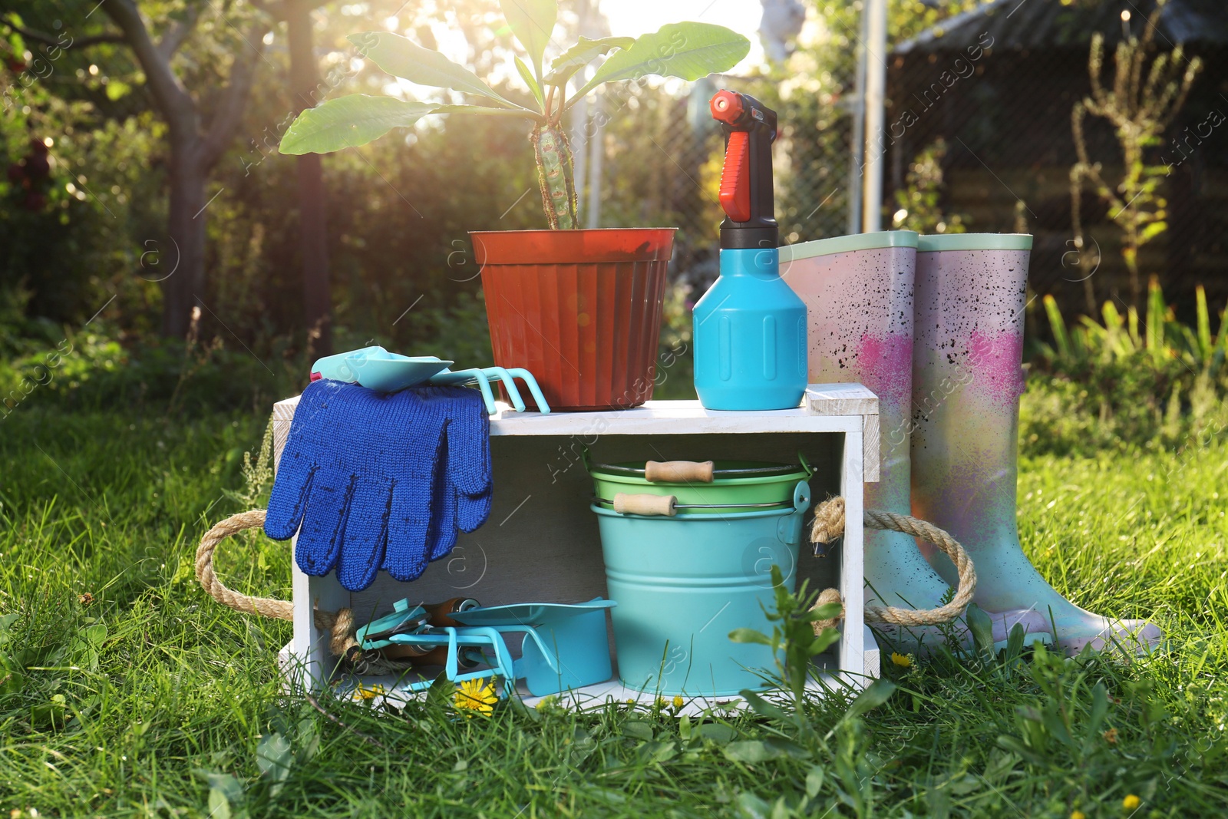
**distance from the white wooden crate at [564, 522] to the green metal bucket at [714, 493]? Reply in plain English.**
Between the white wooden crate at [564, 522] and the green metal bucket at [714, 493], the distance is 9.1 inches.

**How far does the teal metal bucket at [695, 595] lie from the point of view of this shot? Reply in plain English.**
The range from the camera to the teal metal bucket at [695, 595] is 43.2 inches.

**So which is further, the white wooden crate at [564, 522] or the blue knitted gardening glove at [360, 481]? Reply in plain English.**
Between the blue knitted gardening glove at [360, 481] and the white wooden crate at [564, 522], the one that lies farther from the camera is the white wooden crate.

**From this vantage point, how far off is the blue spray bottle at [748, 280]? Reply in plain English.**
From where the picture was taken, the blue spray bottle at [748, 280] is about 43.0 inches away.

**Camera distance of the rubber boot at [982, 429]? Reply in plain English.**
The z-distance from the camera to the rubber boot at [982, 429] is 49.9 inches.

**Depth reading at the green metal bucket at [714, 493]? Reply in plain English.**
The picture puts the green metal bucket at [714, 493] at a depth of 42.5 inches.

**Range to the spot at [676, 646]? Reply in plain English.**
From the lens, the spot at [676, 646] is about 43.5 inches away.

